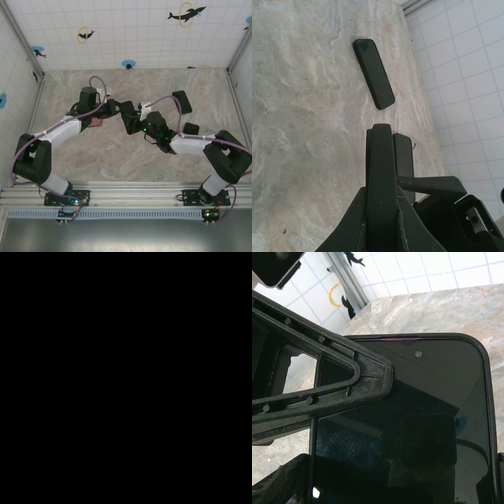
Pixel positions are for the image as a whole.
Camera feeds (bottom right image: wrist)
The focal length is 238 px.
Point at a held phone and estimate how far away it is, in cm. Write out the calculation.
Pixel: (402, 435)
Edges: (313, 429), (495, 429)
Size in the image = 495 − 313 = 182 px
Actual size ≈ 7.3 cm
Distance from the camera = focal length × actual size ÷ size in the image = 238 × 7.3 ÷ 182 = 9.5 cm
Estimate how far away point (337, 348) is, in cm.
9.9
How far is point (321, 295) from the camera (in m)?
0.677
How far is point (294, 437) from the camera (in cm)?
40.6
